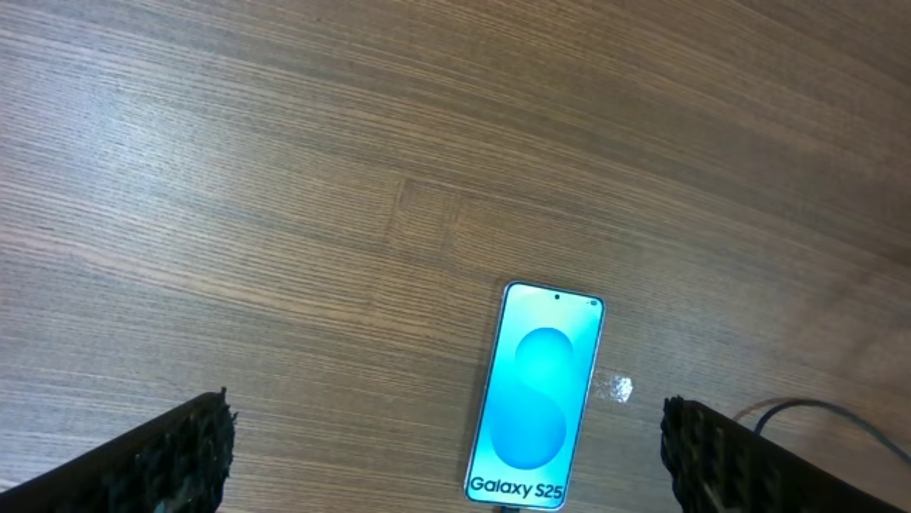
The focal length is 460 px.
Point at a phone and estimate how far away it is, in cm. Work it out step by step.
Position in the image: (551, 318)
Edges: (485, 388), (583, 408)
Size in the image = sqrt((583 - 485)^2 + (408 - 388)^2) = 100 px
Real size: about 6.8 cm
Distance from the camera = focal length * real size / size in the image = 460 * 6.8 / 100 = 31.3 cm
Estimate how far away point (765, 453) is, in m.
0.069
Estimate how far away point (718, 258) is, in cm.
33.4
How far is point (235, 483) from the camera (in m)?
0.276
